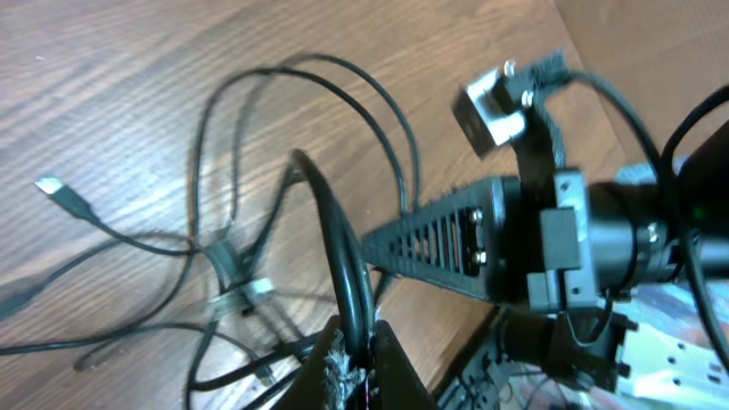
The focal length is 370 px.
Input: I want to know how far point (48, 374) is from the camera. Answer in a sentence.
Output: By my estimate, point (48, 374) is 10.8 inches from the camera.
Input: How do point (49, 297) and point (239, 185) compare, which is closer to the camera? Answer in a sentence.
Output: Point (49, 297) and point (239, 185) differ in depth, and the closer of them is point (49, 297).
Input: Is point (80, 32) in excess of 20 inches from the lens? (yes/no)
Output: no
Input: Point (498, 88) or point (201, 298), which one's closer? Answer in a sentence.
Output: Between point (201, 298) and point (498, 88), the one that comes first in depth is point (498, 88).
Input: Where along the depth axis is point (149, 289), counting from the camera? Answer in a sentence.
Output: Point (149, 289) sits 12.4 inches from the camera.
